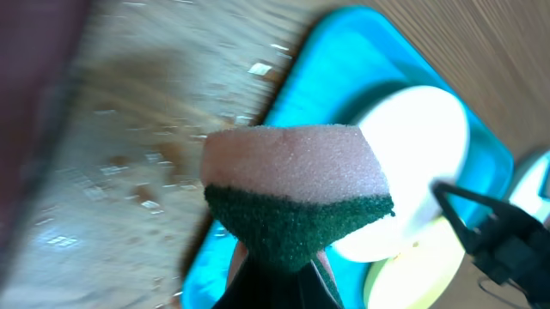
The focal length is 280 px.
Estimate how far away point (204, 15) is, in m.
0.176
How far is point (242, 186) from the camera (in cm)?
7.4
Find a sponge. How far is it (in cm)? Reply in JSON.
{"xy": [296, 190], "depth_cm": 7.1}
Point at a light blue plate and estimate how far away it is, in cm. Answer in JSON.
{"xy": [359, 63], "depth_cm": 23.5}
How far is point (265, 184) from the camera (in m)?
0.073
